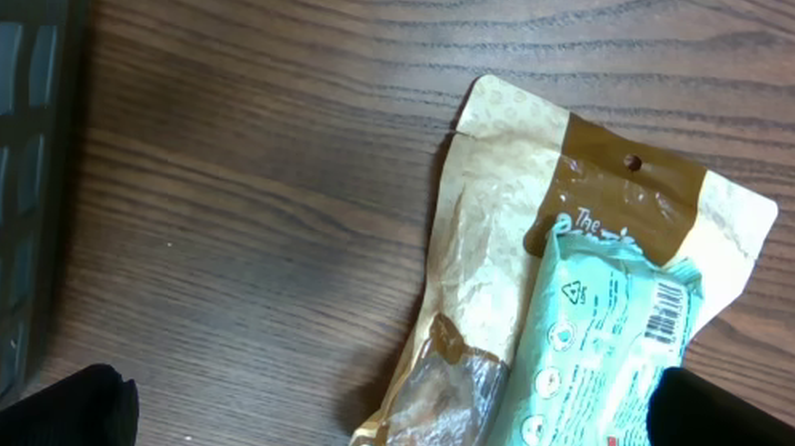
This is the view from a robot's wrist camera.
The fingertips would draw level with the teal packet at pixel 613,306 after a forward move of 0.10 m.
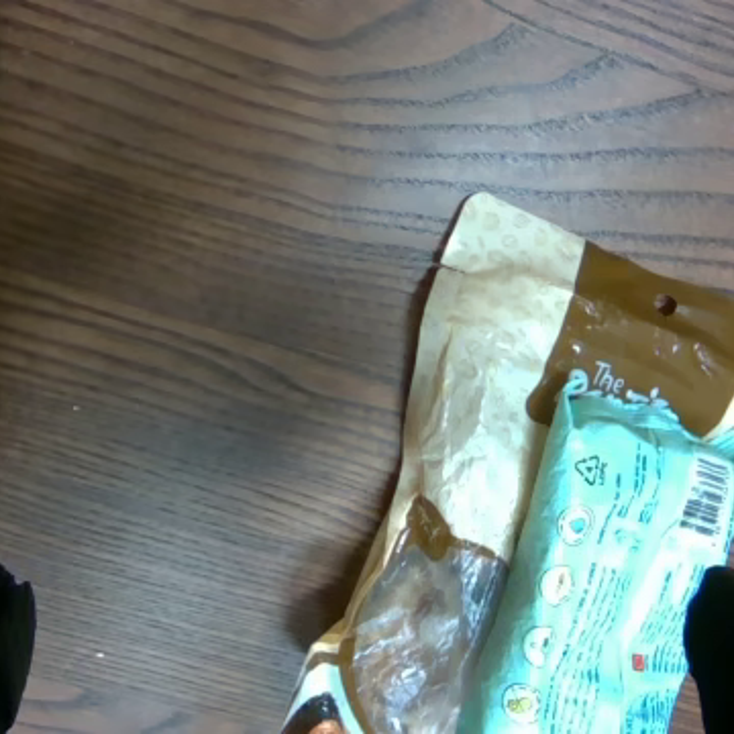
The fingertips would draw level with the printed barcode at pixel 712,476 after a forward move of 0.11 m.
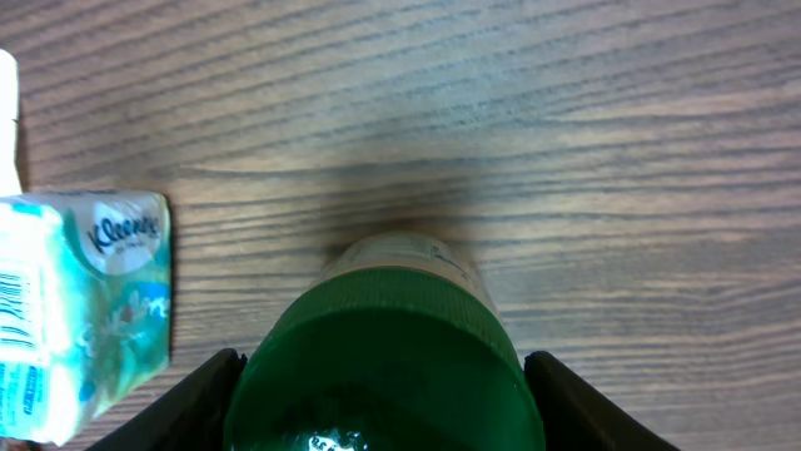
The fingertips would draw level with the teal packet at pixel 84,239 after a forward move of 0.03 m.
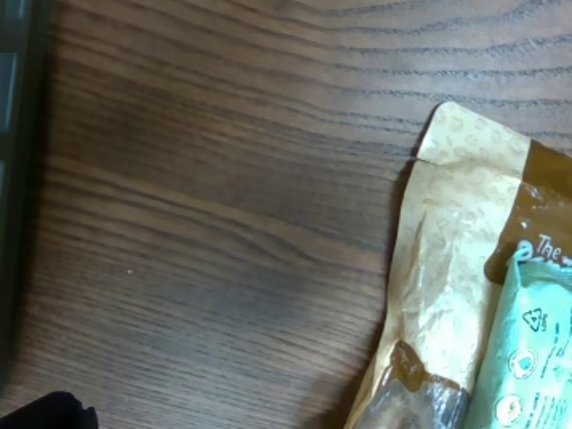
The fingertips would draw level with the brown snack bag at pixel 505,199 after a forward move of 0.13 m.
